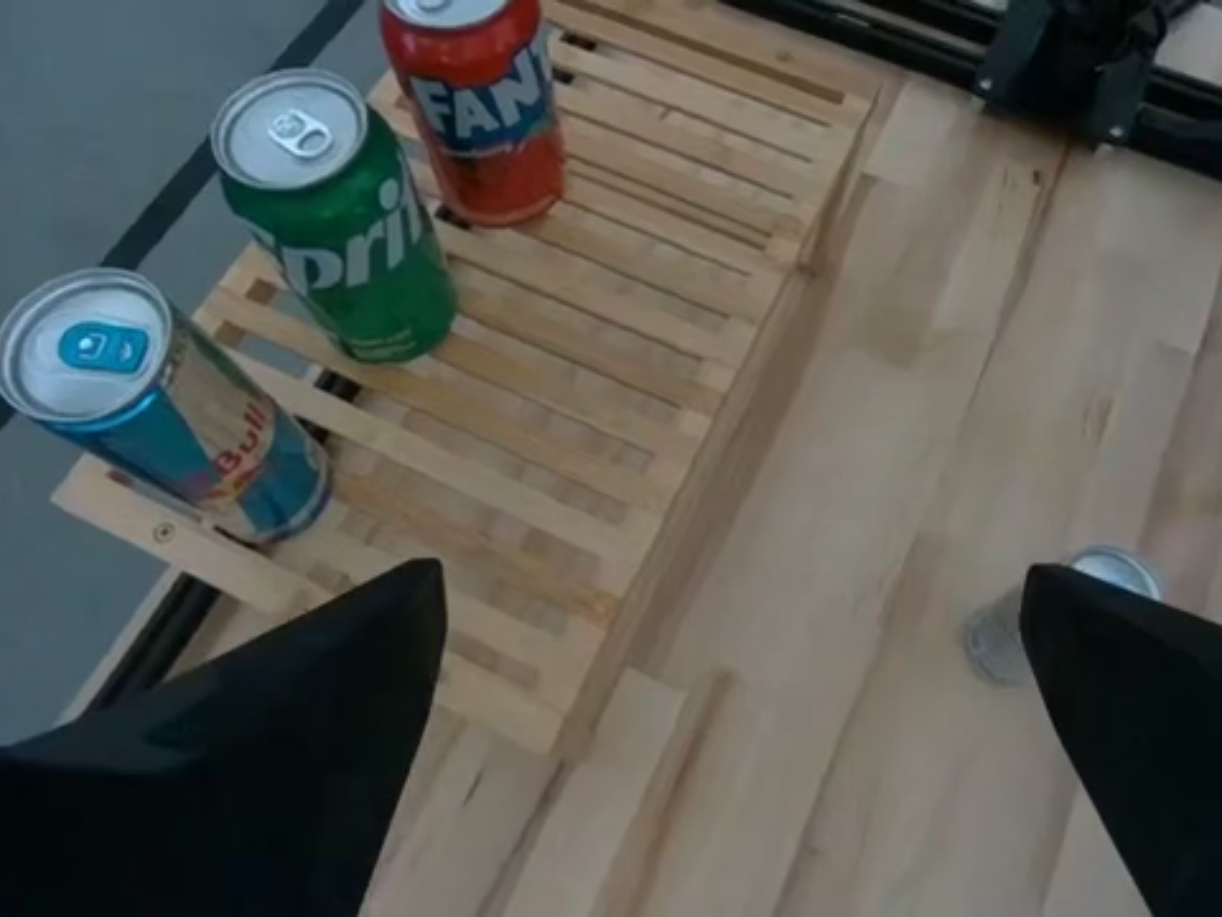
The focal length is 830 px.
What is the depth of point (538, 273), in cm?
40.9
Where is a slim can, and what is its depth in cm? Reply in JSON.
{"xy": [110, 370], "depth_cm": 24.1}
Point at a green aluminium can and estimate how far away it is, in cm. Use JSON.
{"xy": [322, 194], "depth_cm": 28.4}
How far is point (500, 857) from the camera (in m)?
0.467
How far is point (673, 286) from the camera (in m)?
0.408
